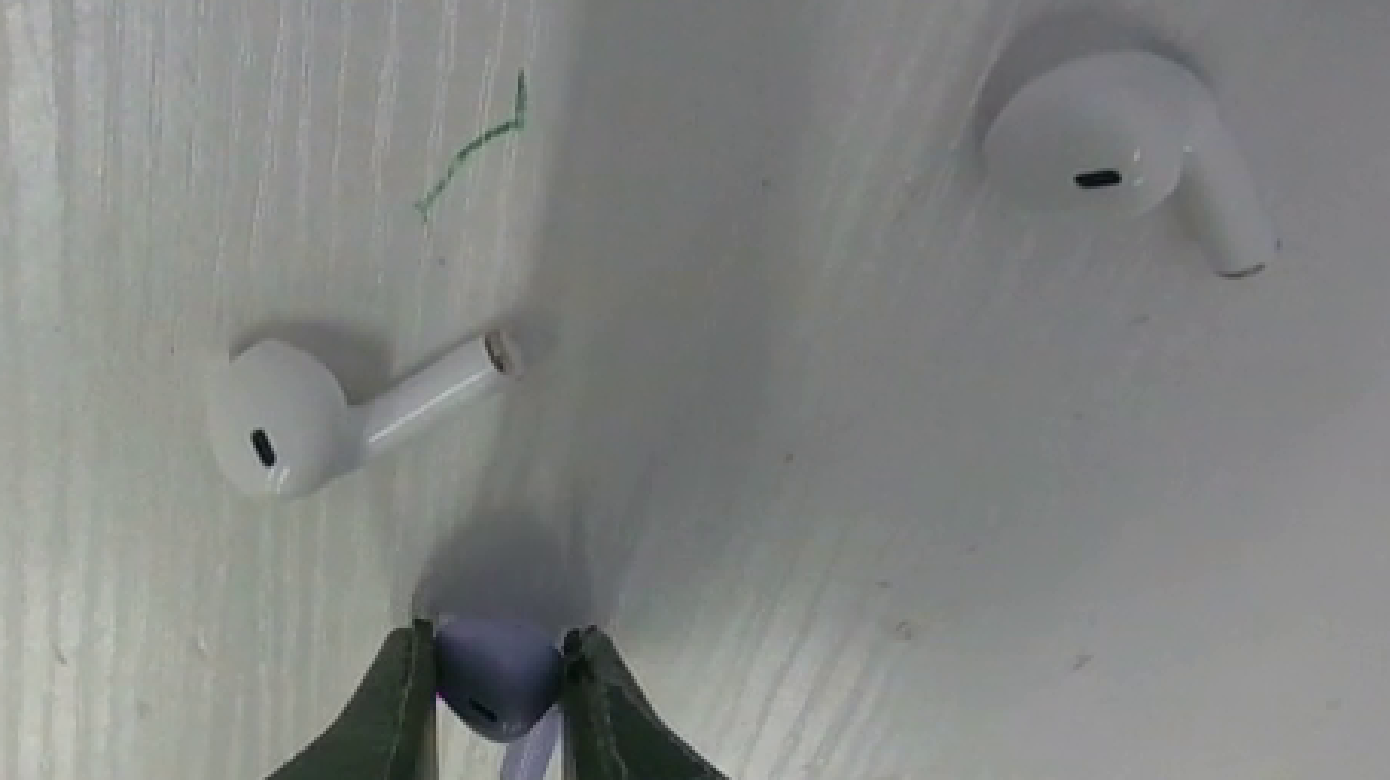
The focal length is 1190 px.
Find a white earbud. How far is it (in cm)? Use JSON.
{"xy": [1114, 132], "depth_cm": 10.5}
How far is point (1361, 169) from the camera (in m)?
0.115
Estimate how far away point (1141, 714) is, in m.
0.165
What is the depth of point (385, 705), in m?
0.114
